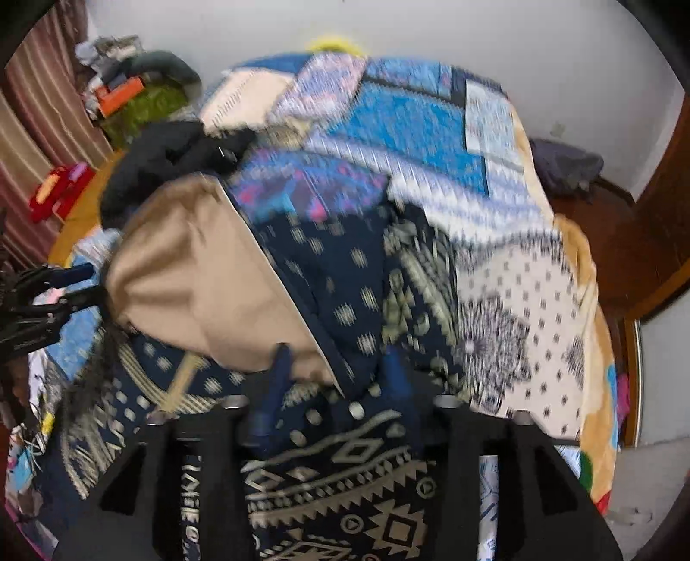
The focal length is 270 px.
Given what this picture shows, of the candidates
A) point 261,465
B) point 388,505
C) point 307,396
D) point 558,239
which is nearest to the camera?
point 388,505

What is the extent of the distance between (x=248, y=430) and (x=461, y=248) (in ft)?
0.87

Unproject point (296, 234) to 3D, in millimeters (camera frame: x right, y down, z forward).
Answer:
(-33, -42, 213)

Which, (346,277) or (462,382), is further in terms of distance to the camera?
(346,277)

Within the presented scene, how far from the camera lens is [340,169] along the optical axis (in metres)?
0.29

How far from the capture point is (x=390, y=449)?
0.407 ft

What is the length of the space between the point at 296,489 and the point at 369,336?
0.332 feet

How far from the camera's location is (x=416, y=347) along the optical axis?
5.82 inches

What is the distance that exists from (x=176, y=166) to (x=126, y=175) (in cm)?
10.6

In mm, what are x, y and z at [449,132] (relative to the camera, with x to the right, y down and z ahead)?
(205, -278, 391)

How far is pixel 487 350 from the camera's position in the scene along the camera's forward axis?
0.528 feet

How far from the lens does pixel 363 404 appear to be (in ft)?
0.49

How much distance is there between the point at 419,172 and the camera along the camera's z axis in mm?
314

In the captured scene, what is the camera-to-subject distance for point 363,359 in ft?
0.51

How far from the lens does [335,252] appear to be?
19.3cm

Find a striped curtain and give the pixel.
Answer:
[39,130]

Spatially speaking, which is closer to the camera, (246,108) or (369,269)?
(369,269)

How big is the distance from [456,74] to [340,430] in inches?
27.77
